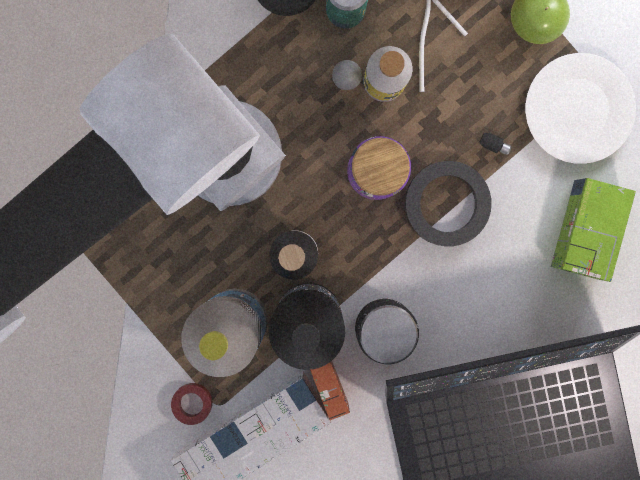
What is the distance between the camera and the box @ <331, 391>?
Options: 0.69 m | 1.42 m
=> 1.42 m
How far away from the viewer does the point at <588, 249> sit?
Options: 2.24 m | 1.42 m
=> 1.42 m
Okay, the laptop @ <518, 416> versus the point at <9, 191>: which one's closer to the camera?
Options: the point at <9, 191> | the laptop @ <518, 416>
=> the laptop @ <518, 416>
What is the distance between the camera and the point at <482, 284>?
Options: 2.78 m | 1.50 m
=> 1.50 m
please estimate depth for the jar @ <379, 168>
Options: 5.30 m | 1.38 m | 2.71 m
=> 1.38 m
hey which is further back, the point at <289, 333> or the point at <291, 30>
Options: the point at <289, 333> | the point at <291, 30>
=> the point at <291, 30>
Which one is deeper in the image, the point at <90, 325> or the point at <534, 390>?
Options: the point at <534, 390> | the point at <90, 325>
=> the point at <90, 325>
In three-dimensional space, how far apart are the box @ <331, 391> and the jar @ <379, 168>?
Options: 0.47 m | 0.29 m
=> 0.29 m
